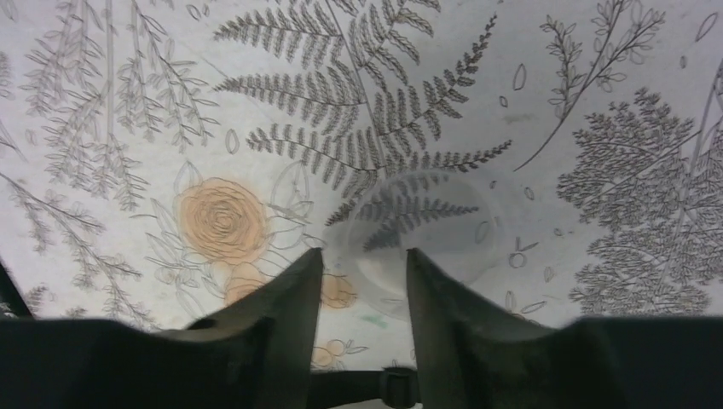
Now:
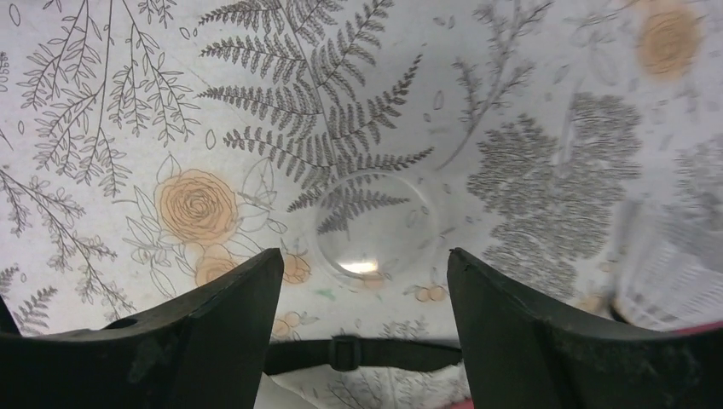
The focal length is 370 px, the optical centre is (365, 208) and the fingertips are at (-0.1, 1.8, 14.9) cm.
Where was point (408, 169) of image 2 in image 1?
[478, 169]
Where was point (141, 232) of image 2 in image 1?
[163, 250]
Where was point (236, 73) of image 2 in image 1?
[257, 59]
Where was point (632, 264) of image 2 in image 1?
out of view
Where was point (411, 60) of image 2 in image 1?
[482, 24]
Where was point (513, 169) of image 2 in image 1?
[623, 166]
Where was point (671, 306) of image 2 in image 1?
out of view
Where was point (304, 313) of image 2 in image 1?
[350, 341]
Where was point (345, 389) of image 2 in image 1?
out of view
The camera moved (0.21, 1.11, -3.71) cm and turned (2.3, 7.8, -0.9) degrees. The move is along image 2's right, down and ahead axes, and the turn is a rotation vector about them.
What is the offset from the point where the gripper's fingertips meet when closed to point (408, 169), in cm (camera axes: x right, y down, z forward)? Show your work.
Match in image 1: (478, 169)
Lens distortion: small
Without the rotation = (478, 169) rotated by (-2.3, -7.8, 0.9) degrees = (425, 186)
Disparity in x = 425 − 408 = 17 px
Pixels from centre = 425 − 365 = 60 px
Depth = (focal length × move right − pixels from centre × move ahead) / disparity = (370 × 0.21 − 60 × (-3.71)) / 17 = (77.7 − (-222.6)) / 17 = 300.3 / 17 = 17.7 cm
Right of the camera = (x − centre x) × depth / focal length = (408 − 365) × 17.7 / 370 = 2.1 cm
Down from the camera = (y − centre y) × depth / focal length = (169 − 208) × 17.7 / 370 = -1.9 cm
Offset = (right, down, depth) − fingertips = (2.1, -1.9, 17.7) − (-0.1, 1.8, 14.9) = (2.2, -3.7, 2.8) cm
If I closed now, would that point be between the fingertips? no
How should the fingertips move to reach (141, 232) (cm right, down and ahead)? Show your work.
Match in image 1: (163, 250)
Lens distortion: small
Without the rotation = (163, 250) rotated by (-2.3, -7.8, 0.9) degrees = (90, 266)
Disparity in x = 90 − 141 = -51 px
Pixels from centre = 90 − 365 = -275 px
Depth = (focal length × move right − pixels from centre × move ahead) / disparity = (370 × 0.21 − (-275) × (-3.71)) / (-51) = (77.7 − 1020.25) / (-51) = -942.55 / (-51) = 18.5 cm
Right of the camera = (x − centre x) × depth / focal length = (141 − 365) × 18.5 / 370 = -11.2 cm
Down from the camera = (y − centre y) × depth / focal length = (232 − 208) × 18.5 / 370 = 1.2 cm
Offset = (right, down, depth) − fingertips = (-11.2, 1.2, 18.5) − (-0.1, 1.8, 14.9) = (-11.1, -0.6, 3.6) cm
If I closed now, would that point be between the fingertips? no
